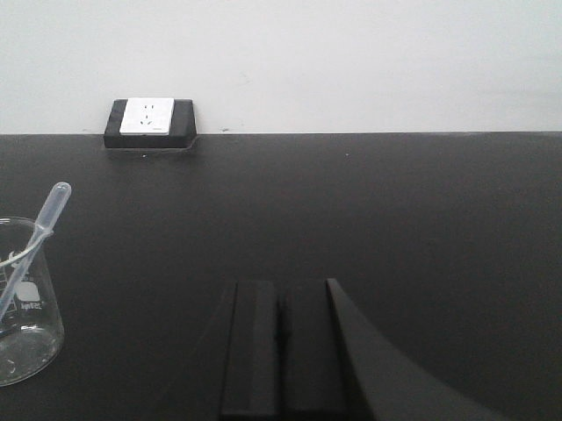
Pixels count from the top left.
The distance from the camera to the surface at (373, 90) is 0.823 metres.
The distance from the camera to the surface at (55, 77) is 0.814 metres.
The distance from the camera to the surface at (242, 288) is 0.107 metres.
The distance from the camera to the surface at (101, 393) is 0.295 metres.
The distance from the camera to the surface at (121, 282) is 0.409 metres.
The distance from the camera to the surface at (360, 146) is 0.772 metres.
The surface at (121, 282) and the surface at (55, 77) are 0.575 metres apart.
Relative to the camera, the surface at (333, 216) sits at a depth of 0.528 metres.
